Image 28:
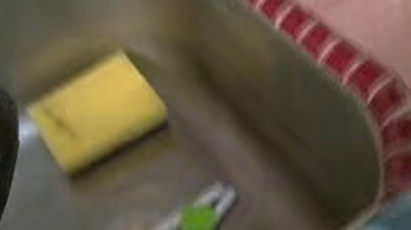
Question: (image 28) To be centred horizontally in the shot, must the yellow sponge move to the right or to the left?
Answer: Right.

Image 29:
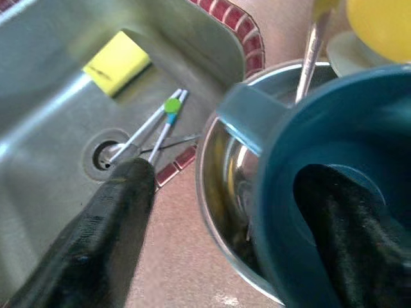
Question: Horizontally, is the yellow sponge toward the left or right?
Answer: Left.

